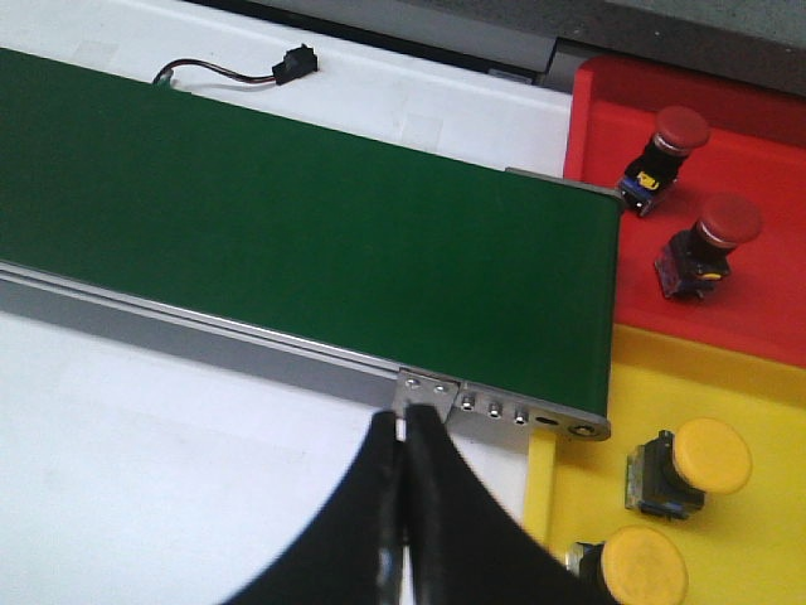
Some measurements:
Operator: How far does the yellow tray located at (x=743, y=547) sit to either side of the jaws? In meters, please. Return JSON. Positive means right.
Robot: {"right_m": 0.193}
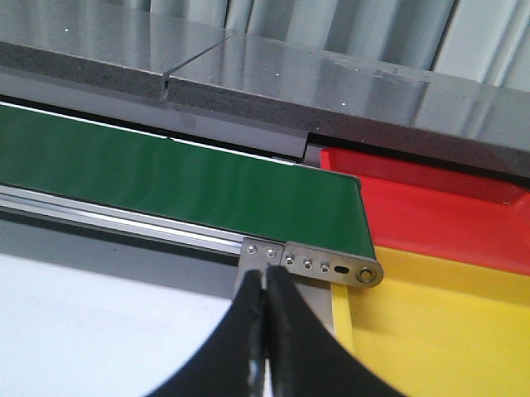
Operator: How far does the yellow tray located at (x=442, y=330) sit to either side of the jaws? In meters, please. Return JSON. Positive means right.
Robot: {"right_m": 0.154}
